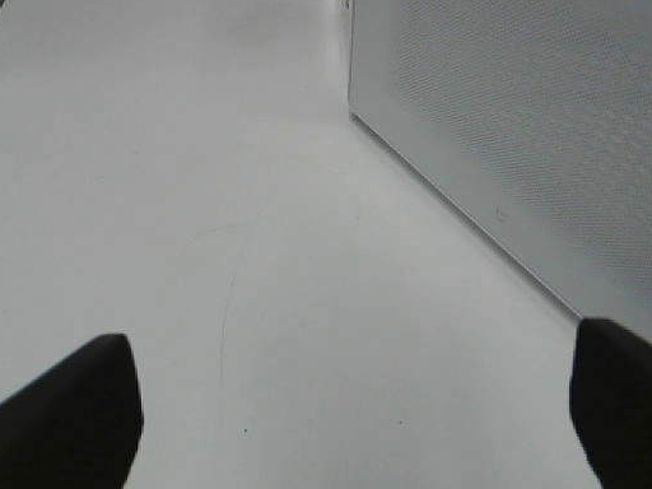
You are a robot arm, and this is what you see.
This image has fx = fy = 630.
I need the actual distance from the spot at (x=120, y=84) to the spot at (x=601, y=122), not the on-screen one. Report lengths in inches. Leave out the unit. 16.3
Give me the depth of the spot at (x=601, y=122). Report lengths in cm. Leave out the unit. 32.1
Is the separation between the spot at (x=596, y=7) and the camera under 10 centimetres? Nope.
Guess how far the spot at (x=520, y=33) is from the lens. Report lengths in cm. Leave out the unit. 34.2
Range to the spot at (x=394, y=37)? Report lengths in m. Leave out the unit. 0.440
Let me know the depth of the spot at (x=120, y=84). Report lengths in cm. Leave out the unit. 56.7
